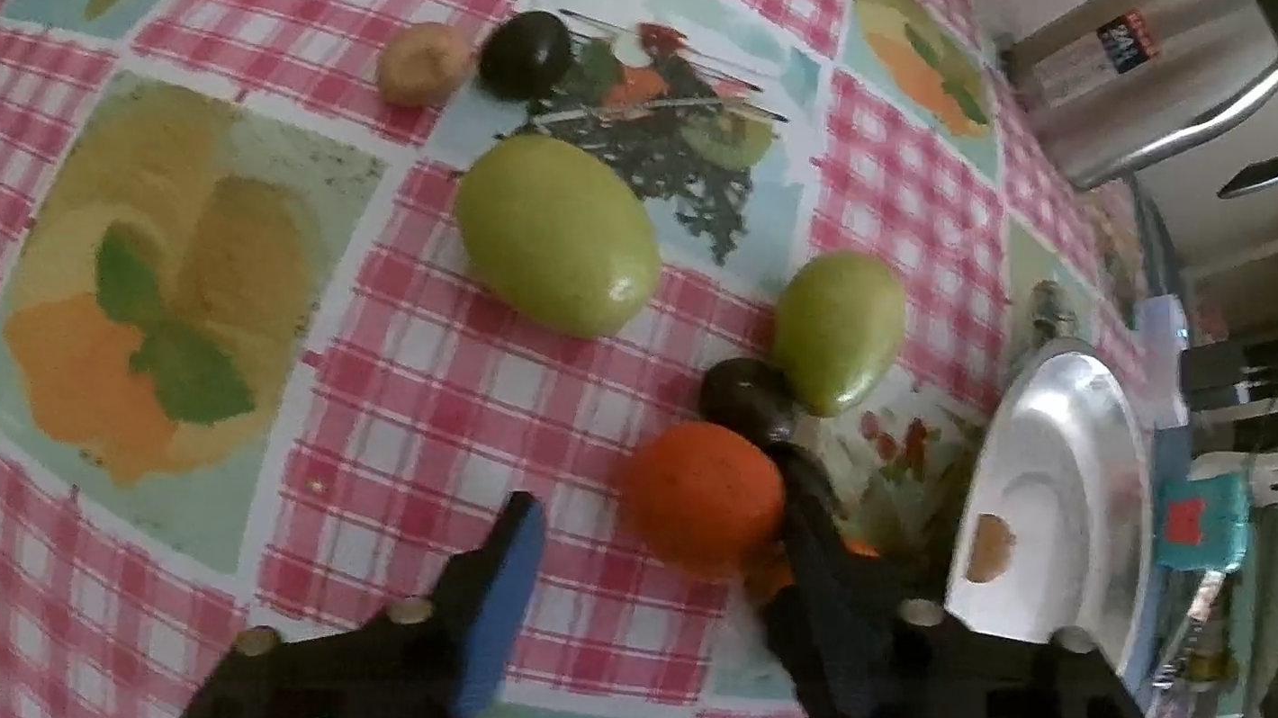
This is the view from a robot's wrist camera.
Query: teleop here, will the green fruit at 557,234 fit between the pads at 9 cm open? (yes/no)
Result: Yes
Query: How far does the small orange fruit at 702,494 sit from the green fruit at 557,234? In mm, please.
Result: 63 mm
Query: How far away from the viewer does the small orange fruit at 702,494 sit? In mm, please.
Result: 116 mm
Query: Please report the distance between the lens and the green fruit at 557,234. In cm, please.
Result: 11.3 cm
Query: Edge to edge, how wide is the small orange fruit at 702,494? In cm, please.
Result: 3.4 cm
